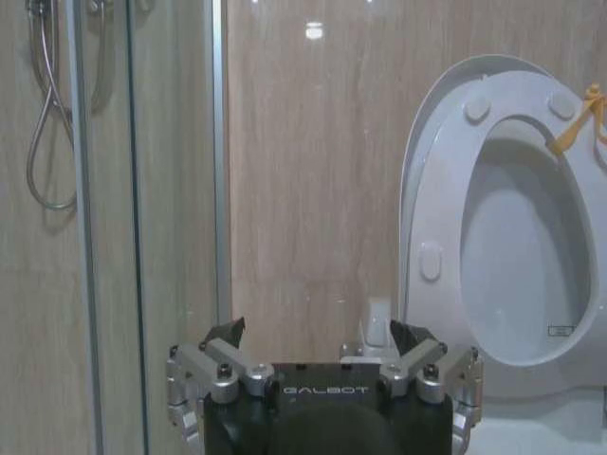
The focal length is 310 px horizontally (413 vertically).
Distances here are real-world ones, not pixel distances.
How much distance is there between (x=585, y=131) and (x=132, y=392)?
782 mm

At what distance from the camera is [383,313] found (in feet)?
2.24

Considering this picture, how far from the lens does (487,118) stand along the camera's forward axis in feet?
1.56

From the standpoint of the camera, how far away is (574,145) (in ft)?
1.52

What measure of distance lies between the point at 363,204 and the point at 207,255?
16.87 inches

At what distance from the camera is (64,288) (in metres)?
0.87

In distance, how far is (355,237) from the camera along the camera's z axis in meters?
0.83

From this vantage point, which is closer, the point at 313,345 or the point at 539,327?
the point at 539,327

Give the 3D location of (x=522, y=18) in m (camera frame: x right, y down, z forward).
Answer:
(0.547, -0.408, 0.769)

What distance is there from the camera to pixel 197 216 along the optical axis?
2.585 ft

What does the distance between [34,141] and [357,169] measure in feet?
2.87

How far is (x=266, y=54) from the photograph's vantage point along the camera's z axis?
803mm

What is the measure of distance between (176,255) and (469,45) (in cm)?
81.1

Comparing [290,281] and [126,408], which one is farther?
[290,281]

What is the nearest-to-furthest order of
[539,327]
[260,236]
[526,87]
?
[526,87]
[539,327]
[260,236]

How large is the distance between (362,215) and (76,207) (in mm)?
789

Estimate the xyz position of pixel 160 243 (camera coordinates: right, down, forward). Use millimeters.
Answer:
(-283, 15, 594)

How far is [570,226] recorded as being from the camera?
1.666 feet

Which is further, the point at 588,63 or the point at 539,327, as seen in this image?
the point at 588,63

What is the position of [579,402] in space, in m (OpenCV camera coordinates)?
(0.413, 0.192, 0.459)

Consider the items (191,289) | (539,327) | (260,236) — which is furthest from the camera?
(260,236)

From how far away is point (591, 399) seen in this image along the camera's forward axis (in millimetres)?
460

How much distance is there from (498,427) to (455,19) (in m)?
0.71
